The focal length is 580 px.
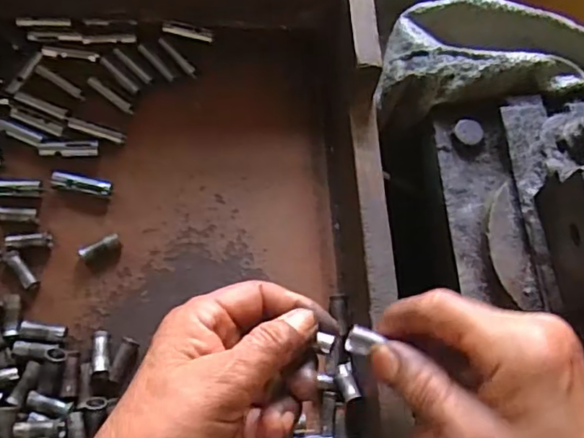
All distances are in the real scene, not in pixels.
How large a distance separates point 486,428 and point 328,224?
0.190m

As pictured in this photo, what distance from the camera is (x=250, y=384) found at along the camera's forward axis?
0.788 ft

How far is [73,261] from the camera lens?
14.09 inches

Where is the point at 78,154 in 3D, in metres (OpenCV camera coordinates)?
(-0.139, -0.042, 0.375)

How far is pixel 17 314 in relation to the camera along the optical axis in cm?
34.3

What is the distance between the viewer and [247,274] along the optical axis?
371 millimetres

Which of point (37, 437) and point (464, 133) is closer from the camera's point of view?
point (37, 437)

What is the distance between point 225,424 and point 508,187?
227mm

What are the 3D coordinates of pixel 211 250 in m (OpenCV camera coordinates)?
(-0.052, 0.020, 0.375)

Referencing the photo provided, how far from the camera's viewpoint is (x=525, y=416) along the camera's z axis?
218 mm

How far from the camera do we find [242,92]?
1.358 ft

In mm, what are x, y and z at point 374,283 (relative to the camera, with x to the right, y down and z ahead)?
(46, 36, 324)

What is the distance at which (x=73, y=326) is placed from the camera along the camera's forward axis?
34.5cm

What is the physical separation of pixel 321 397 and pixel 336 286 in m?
0.069

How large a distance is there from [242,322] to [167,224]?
0.414 feet

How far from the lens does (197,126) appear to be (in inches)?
15.71

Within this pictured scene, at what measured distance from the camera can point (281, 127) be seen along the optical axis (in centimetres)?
41.1

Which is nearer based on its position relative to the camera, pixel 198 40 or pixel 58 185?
pixel 58 185

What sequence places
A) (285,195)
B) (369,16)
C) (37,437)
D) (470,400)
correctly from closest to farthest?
1. (470,400)
2. (37,437)
3. (369,16)
4. (285,195)

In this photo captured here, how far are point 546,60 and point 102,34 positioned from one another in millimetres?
305

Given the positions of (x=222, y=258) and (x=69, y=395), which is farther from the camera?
(x=222, y=258)

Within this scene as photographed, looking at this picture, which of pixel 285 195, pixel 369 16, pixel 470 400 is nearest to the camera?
pixel 470 400

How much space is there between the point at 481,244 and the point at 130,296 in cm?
21.8
